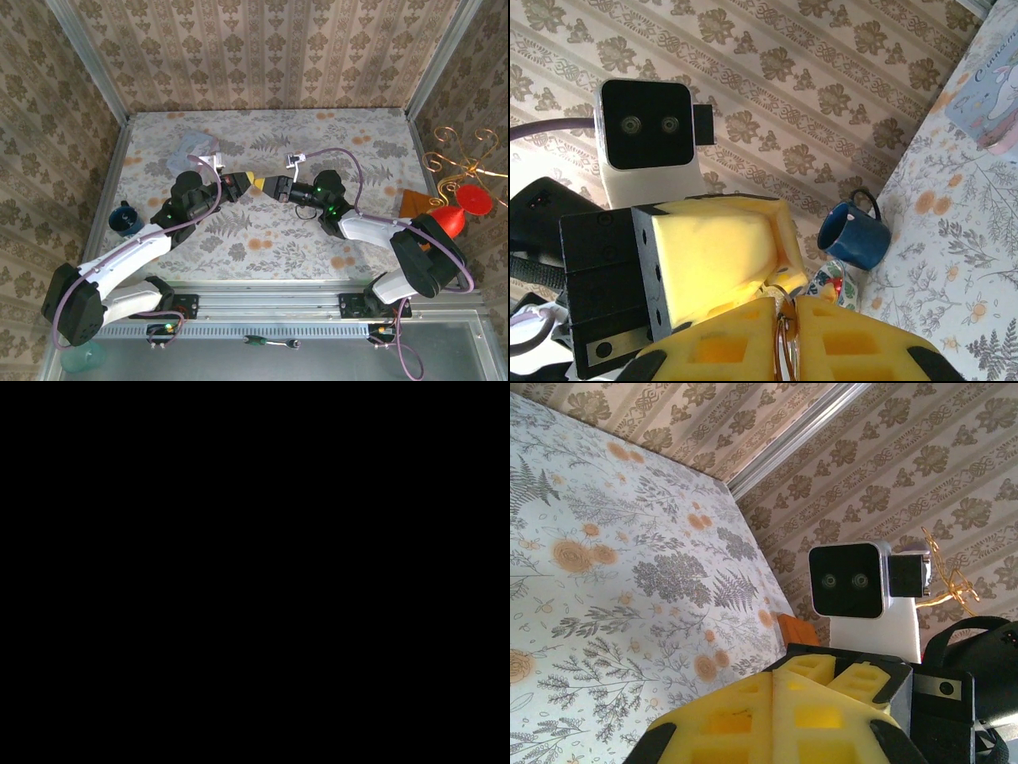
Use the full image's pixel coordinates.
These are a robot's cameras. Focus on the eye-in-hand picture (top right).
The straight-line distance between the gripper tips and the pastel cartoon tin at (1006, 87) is 14in.
